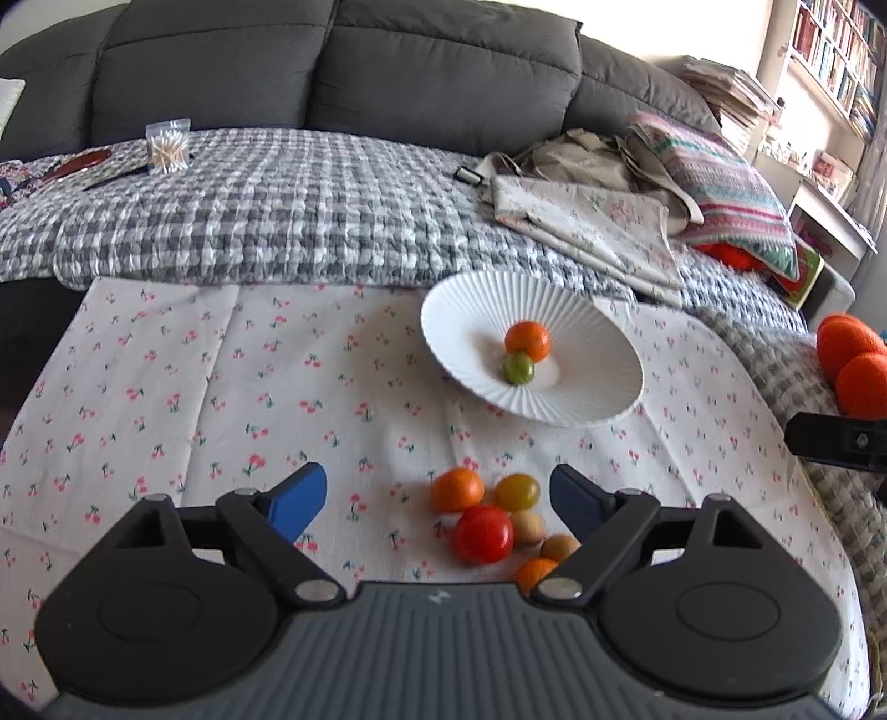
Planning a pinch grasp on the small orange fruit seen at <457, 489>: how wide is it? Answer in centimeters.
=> 3.7
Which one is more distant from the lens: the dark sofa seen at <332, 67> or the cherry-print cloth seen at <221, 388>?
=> dark sofa
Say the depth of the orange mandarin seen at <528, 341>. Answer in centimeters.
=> 36.9
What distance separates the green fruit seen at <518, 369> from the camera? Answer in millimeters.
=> 355
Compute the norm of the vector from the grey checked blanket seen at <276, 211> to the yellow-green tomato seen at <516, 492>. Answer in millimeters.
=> 377
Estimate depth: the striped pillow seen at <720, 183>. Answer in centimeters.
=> 60.2
